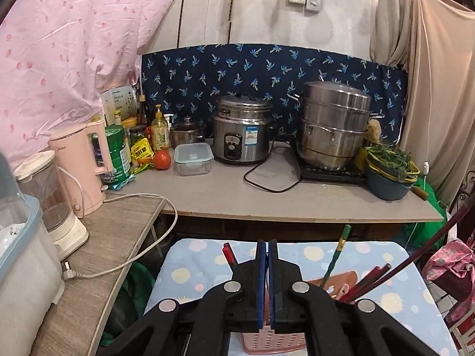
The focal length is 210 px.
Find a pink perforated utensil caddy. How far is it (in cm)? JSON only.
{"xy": [263, 342], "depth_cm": 25.9}
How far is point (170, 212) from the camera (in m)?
0.561
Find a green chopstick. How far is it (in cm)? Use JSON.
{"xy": [345, 234], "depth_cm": 27.6}
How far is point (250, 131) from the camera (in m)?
0.772
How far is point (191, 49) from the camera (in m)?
0.815
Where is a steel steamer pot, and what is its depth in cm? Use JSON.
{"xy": [334, 117], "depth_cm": 67.1}
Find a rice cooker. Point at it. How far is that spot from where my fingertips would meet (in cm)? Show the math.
Where the fingertips would meet: pixel (266, 244), depth ≈ 13.1 cm
Rice cooker: pixel (242, 120), depth ≈ 75.2 cm
Ahead = object depth - fingertip depth = 75.2 - 13.1 = 62.1 cm
Right of the fingertips ≈ -9.1 cm
Down from the fingertips ≈ -29.5 cm
Distance = √(ahead² + right² + down²) = √(62.1² + (-9.1)² + (-29.5)²) = 69.4 cm
